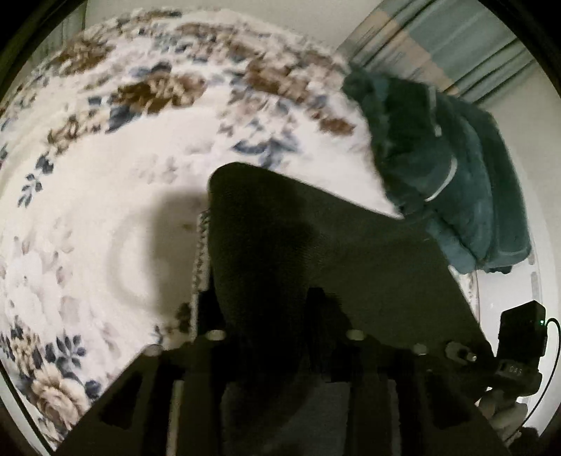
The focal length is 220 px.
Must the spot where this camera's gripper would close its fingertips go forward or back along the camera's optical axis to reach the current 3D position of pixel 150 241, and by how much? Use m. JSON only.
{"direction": "forward", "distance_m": 0.046}

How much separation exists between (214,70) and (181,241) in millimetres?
317

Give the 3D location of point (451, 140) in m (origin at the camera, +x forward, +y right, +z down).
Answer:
(0.318, 0.365, -0.207)

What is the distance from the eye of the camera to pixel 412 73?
0.717 m

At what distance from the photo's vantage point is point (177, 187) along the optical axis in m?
0.204

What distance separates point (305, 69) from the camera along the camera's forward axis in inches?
16.13

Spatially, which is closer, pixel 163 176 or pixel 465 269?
pixel 163 176

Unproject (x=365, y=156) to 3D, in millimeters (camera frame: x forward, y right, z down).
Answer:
(375, 163, -155)

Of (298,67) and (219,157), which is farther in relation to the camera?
(298,67)

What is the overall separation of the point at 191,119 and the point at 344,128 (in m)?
0.288

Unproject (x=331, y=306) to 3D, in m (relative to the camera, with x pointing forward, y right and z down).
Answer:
(0.098, 0.024, 0.034)

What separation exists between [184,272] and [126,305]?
0.066 metres

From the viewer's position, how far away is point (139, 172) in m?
0.188

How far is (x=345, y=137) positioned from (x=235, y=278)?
356mm

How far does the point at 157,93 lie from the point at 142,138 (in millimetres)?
98

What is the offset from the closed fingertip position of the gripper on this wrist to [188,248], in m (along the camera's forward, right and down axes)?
(0.063, -0.088, -0.023)

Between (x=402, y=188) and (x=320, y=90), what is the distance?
27.8 cm

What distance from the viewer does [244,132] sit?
265 mm

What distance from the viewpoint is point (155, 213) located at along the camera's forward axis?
0.186 m

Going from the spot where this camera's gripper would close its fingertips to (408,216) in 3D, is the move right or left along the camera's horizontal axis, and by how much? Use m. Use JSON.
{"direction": "right", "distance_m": 0.262}

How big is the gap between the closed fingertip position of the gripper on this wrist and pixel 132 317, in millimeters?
137

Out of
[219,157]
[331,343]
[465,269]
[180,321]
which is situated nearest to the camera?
[331,343]

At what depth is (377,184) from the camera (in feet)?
1.195

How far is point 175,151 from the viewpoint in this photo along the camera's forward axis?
0.214 metres

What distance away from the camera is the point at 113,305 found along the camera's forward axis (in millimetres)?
142

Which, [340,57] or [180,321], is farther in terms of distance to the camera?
[340,57]

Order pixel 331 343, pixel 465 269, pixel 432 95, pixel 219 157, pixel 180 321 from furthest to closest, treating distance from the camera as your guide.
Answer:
pixel 465 269
pixel 432 95
pixel 219 157
pixel 180 321
pixel 331 343
